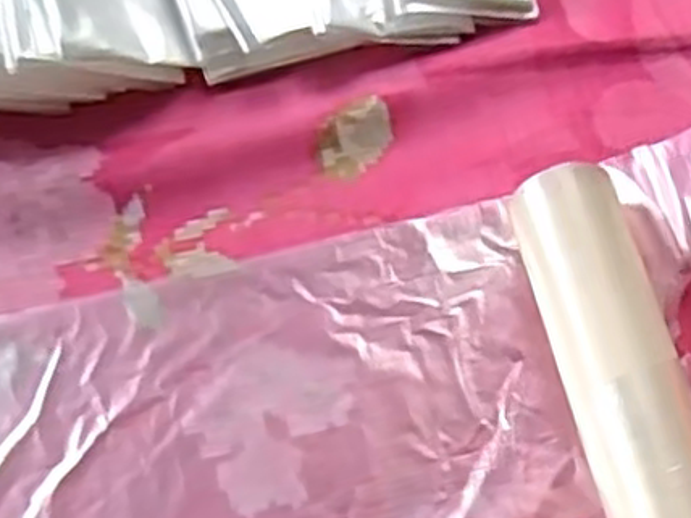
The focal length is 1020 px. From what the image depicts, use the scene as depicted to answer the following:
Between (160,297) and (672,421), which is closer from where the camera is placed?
(672,421)

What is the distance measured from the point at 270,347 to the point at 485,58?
0.146m

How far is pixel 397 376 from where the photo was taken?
1.188ft

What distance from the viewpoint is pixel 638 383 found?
0.316 meters

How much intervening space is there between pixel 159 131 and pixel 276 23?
63 millimetres

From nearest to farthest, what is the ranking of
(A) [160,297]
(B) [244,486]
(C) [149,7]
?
1. (B) [244,486]
2. (A) [160,297]
3. (C) [149,7]

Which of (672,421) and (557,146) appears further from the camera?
(557,146)

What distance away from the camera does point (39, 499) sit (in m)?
0.364

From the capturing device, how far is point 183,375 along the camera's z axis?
1.249ft

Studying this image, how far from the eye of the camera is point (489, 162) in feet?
1.318

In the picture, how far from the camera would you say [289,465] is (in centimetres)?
35.4

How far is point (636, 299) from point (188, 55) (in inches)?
8.37

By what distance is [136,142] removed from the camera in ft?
1.397

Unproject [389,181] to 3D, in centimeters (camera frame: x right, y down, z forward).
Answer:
(1.8, -3.0, 40.5)

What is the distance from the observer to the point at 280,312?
383mm

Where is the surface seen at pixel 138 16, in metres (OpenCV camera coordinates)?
(-0.079, -0.094, 0.439)

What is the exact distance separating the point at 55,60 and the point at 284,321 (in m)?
0.132

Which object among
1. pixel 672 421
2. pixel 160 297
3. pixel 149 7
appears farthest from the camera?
pixel 149 7

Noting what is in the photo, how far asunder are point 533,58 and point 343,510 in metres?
0.197

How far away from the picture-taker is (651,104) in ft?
1.309

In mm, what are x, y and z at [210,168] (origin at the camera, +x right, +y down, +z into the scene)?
(-50, -34, 417)

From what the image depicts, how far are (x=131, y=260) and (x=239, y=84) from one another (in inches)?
3.38
